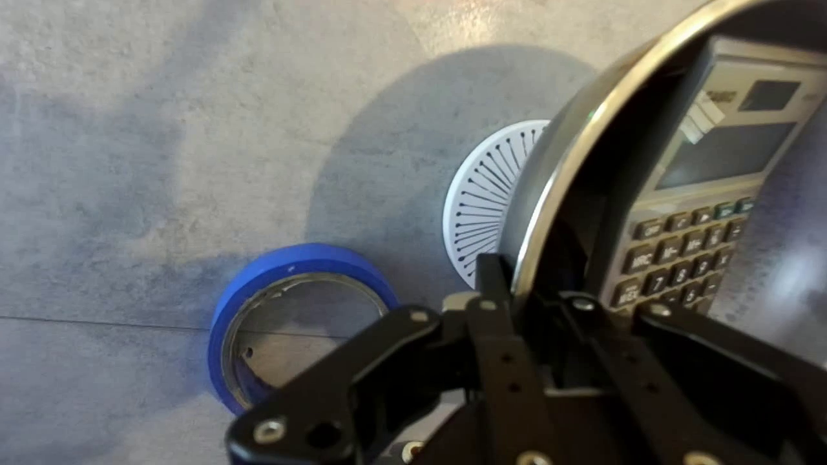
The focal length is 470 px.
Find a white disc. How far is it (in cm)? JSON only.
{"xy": [481, 200], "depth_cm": 25.7}
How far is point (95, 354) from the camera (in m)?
0.23
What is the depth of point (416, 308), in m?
0.12
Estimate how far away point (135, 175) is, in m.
0.21
